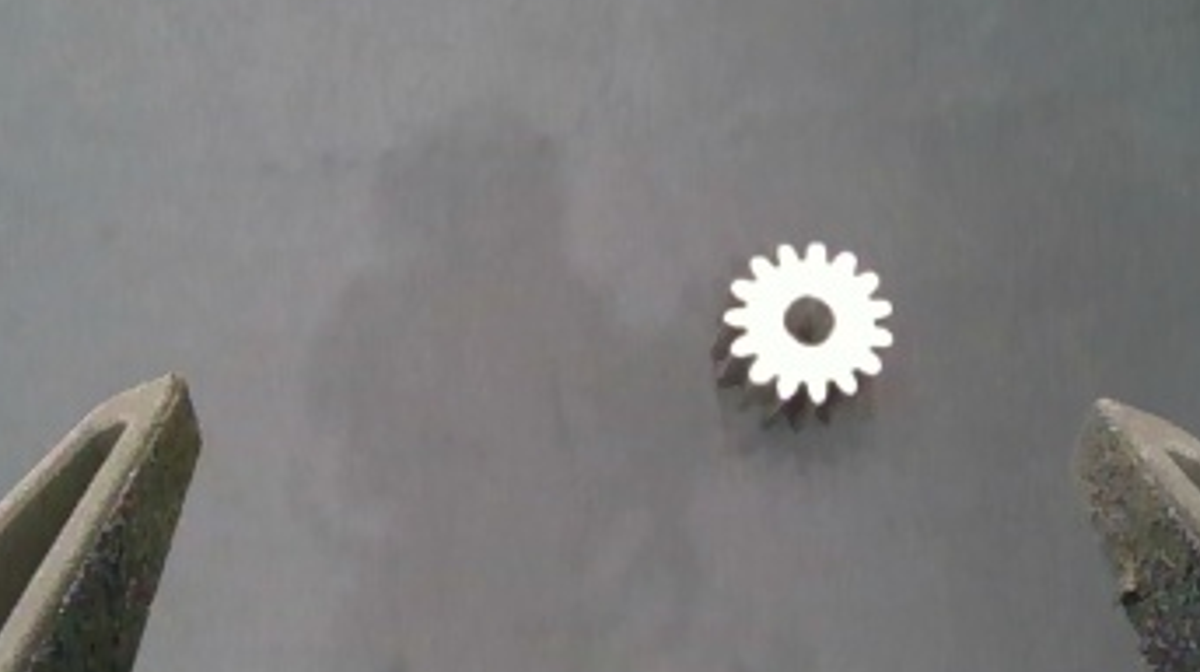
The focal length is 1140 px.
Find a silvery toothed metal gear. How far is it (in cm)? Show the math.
Location: (802, 341)
Edges: (750, 393), (858, 264)
Apparent size = √((858 - 750)² + (393 - 264)²) = 168 px
True size ≈ 5.2 cm
Depth = focal length · true size / apparent size = 1140 · 5.2 / 168 = 35.3 cm
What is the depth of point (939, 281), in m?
0.375
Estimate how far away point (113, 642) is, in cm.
10.0
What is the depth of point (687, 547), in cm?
35.9
